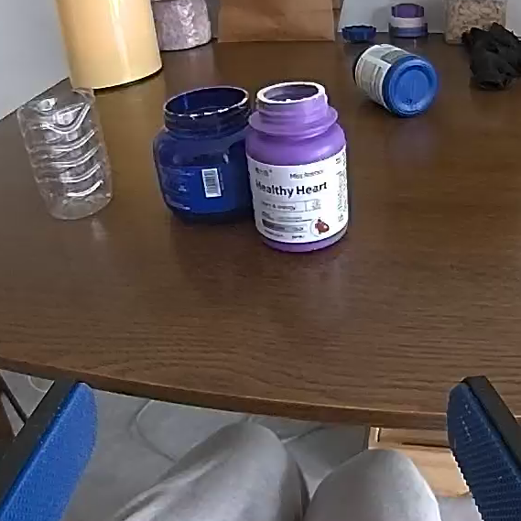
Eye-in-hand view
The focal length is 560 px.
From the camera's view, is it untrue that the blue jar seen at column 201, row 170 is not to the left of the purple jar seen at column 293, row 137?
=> Yes
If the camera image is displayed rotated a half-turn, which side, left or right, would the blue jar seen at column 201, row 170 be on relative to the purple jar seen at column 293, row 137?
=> Right
